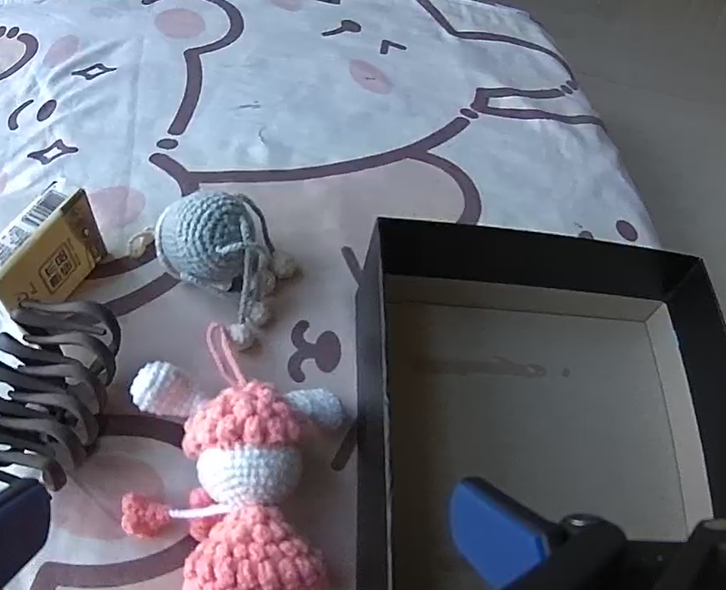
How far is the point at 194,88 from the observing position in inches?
16.05

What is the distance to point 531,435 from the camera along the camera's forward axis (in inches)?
11.84

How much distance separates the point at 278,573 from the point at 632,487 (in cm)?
19.0

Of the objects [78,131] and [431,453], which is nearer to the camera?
[431,453]

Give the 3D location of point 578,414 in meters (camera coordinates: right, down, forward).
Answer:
(0.118, 0.062, 0.310)

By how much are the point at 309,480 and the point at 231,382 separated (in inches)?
2.45

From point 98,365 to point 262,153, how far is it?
17.9 centimetres

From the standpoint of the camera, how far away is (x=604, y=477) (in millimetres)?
292

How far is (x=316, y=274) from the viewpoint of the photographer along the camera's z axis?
1.113 ft

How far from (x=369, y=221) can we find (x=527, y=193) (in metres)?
0.114

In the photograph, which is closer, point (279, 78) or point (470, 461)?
point (470, 461)

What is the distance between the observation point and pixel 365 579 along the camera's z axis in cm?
24.3

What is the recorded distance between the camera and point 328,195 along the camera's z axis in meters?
0.369

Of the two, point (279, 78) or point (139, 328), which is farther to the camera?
point (279, 78)

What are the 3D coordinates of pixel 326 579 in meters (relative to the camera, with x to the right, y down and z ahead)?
(-0.012, 0.123, 0.243)

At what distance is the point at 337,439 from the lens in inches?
11.51

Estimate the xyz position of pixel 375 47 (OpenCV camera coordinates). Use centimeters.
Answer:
(1.5, -19.5, 45.5)

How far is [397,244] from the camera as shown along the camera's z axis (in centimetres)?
31.8

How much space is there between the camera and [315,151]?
0.387 metres

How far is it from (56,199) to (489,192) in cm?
26.3

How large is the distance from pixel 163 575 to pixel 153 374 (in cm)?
10.1
